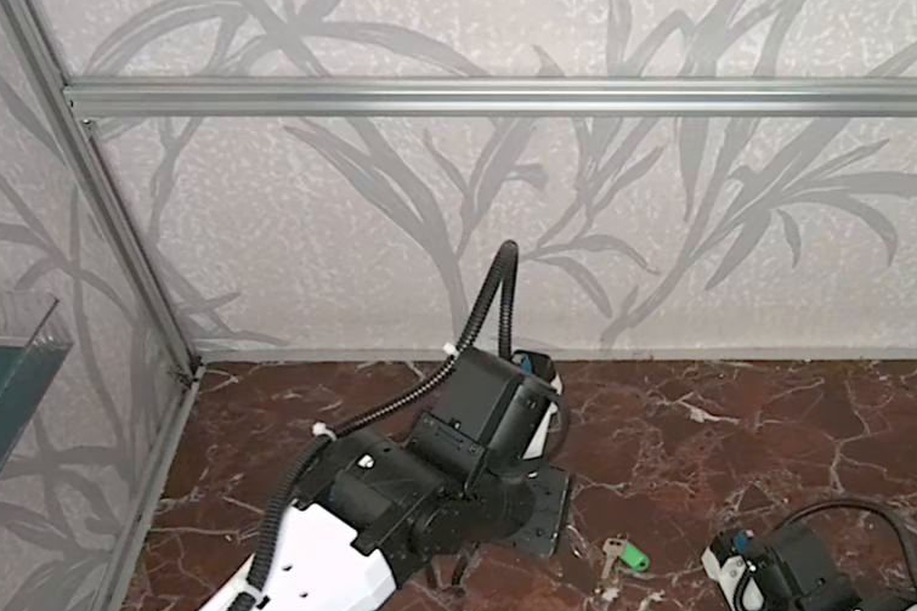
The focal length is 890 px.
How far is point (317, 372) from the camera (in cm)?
123.3
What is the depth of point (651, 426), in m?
1.166
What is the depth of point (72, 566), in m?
1.021
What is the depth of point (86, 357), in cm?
105.5
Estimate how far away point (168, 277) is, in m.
1.163
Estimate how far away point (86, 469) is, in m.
1.058
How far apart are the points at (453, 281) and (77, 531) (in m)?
0.544
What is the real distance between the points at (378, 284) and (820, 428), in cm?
61.2
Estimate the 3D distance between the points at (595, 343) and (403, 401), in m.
0.729
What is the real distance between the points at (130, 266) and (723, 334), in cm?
78.0
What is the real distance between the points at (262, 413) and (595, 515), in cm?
46.4
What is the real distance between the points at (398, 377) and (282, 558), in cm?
76.3
